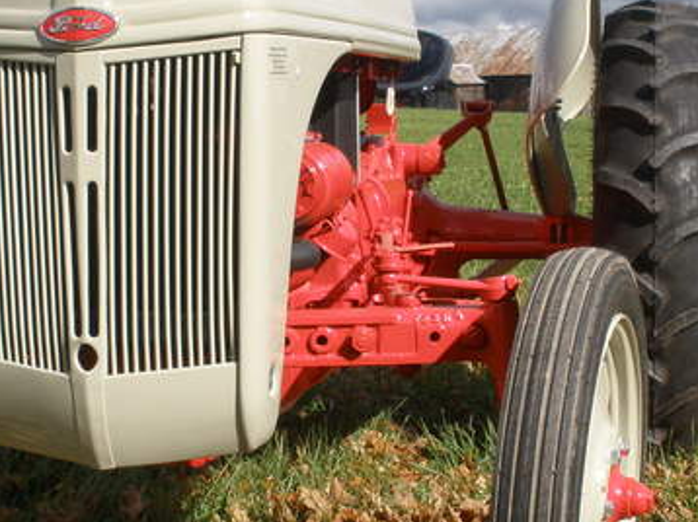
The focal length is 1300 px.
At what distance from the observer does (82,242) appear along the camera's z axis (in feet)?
8.32

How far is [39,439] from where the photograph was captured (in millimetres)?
2683

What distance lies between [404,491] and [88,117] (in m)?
1.93

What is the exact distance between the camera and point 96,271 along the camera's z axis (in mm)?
2570

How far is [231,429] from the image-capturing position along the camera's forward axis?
2633mm

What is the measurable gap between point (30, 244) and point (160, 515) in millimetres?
1438

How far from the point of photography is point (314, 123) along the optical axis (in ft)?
11.5

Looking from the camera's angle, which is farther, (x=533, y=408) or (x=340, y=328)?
(x=340, y=328)

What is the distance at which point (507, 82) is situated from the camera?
5690 millimetres

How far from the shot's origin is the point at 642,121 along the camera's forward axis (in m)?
3.84

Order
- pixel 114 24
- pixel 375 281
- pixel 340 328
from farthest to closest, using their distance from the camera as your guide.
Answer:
pixel 375 281 → pixel 340 328 → pixel 114 24

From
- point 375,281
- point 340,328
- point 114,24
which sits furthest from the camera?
point 375,281

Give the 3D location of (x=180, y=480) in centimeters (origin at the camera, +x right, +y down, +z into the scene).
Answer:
(-52, 68, 404)

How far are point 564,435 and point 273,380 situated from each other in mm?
611

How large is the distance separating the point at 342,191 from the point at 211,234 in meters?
0.91

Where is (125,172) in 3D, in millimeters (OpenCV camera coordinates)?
(-436, -174, 2541)

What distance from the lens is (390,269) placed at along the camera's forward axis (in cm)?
344

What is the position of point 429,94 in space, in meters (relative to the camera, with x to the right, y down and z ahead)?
(0.30, -0.61, 4.78)

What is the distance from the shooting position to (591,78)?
417 cm

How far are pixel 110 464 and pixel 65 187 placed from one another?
0.56 meters

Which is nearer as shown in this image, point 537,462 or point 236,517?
point 537,462

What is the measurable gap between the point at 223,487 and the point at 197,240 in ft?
5.20
